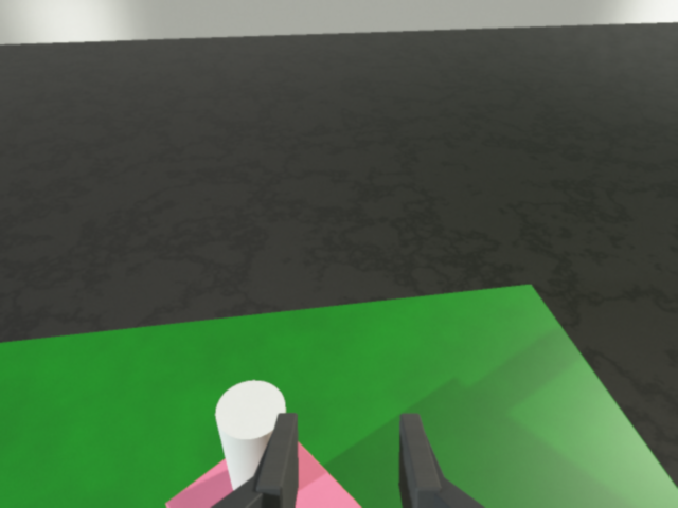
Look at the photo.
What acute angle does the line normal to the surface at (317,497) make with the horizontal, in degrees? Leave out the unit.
90

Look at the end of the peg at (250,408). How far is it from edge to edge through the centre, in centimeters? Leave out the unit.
2.4

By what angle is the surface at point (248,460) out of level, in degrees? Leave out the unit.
90

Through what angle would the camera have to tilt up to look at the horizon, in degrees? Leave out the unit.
38

